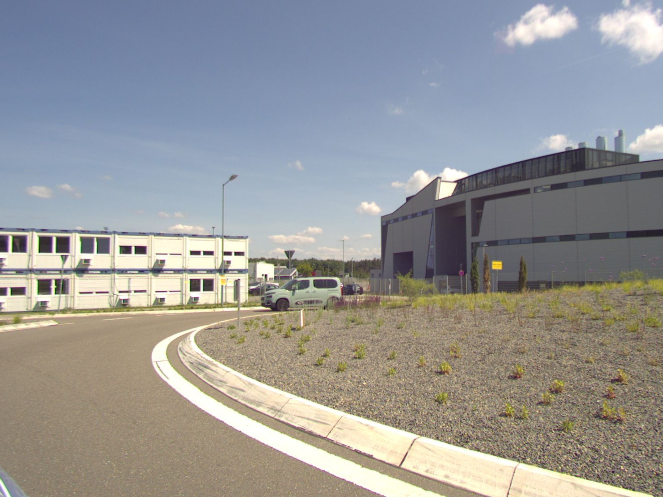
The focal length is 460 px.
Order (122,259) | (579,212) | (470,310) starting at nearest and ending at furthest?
(470,310)
(122,259)
(579,212)

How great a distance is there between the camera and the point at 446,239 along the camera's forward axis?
72413mm

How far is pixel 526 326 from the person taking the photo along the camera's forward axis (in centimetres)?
706

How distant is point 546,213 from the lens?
5369 cm

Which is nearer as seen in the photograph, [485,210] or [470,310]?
[470,310]

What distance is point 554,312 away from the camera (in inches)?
306

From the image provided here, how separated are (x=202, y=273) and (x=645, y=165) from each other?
150ft

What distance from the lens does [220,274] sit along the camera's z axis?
122 feet

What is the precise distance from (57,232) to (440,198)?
179ft

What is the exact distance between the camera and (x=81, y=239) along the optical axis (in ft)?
111

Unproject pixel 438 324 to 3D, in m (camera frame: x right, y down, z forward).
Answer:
(1.90, 1.31, 7.94)

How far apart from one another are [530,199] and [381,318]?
5269 centimetres

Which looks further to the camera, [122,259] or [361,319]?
[122,259]

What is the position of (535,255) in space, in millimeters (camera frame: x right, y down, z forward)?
(25089, 875, 54822)

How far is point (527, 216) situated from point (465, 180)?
17923 mm

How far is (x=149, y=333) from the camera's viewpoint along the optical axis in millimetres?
12723

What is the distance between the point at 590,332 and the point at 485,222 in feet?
190

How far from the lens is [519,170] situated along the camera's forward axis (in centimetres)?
6220

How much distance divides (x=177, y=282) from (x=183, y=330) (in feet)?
79.1

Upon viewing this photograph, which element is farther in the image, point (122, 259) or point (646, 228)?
point (646, 228)

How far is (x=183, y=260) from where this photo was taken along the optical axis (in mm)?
36277

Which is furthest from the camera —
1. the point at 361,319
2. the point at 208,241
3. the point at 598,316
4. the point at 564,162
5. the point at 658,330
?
the point at 564,162

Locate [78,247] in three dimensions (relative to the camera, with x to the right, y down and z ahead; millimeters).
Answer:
(-17832, -82, 33462)
